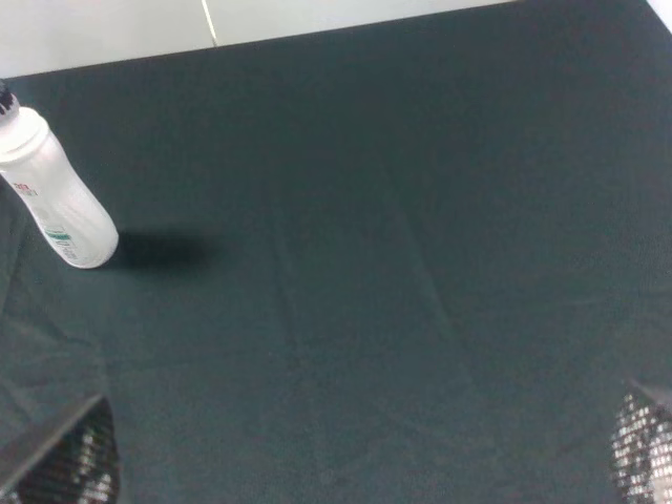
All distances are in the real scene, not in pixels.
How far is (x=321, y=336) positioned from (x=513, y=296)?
0.136 meters

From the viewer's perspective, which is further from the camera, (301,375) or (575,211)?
(575,211)

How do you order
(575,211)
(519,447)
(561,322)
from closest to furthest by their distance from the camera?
1. (519,447)
2. (561,322)
3. (575,211)

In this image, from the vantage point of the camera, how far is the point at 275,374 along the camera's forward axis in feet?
1.367

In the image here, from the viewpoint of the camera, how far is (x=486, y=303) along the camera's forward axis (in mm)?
443

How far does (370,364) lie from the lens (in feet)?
1.371

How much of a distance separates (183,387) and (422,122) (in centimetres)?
30.3

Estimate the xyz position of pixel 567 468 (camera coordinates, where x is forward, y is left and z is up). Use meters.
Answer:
(0.371, -0.132, -0.124)

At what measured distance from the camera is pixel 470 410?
396 millimetres

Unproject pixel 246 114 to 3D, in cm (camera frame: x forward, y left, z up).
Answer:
(58.1, 8.3, 12.5)

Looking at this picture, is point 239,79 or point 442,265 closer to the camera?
point 442,265

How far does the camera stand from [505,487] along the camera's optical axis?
366 millimetres

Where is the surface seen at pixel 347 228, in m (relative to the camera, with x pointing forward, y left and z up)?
(0.491, -0.007, 0.019)

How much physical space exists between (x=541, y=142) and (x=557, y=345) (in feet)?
0.634

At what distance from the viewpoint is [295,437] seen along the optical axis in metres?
0.390

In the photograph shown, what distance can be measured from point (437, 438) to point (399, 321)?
8.4cm

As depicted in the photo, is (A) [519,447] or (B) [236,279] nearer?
(A) [519,447]

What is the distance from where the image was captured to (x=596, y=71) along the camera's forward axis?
58.6 centimetres

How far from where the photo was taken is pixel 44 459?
0.088 metres

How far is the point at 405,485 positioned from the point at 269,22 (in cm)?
46.6

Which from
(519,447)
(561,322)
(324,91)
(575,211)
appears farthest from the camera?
(324,91)

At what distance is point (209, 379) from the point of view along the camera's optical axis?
0.417 meters

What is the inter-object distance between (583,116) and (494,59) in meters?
0.106
